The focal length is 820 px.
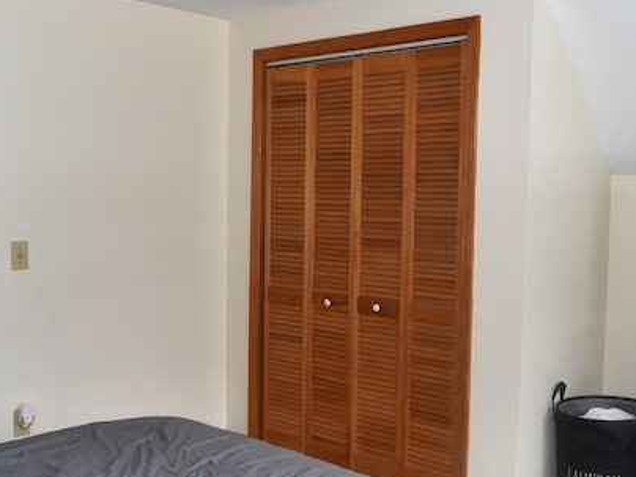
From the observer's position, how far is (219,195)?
434 centimetres

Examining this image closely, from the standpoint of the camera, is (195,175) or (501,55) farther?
(195,175)

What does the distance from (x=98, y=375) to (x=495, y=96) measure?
218 centimetres

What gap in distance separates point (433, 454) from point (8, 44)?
2.48 m

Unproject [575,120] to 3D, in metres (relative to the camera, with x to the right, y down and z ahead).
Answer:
(1.10, -0.50, 3.47)

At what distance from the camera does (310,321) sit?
13.0ft

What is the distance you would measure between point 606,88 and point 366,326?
1.46 metres

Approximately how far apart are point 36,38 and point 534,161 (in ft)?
7.06

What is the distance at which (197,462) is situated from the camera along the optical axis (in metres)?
2.30

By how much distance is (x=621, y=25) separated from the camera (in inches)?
123

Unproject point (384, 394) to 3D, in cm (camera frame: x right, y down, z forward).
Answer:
(30, 70, 367)

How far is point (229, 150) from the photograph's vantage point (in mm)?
4350

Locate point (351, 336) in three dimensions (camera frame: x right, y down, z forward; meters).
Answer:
(0.16, 0.45, 3.78)

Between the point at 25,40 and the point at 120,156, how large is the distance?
0.65 meters

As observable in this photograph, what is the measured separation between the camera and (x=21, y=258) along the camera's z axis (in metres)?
3.54

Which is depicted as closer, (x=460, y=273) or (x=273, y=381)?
(x=460, y=273)

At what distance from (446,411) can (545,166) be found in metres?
1.10

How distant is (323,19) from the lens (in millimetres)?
3864

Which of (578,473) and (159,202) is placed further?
(159,202)

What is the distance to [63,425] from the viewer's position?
371 centimetres

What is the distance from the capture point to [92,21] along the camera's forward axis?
3.75 m
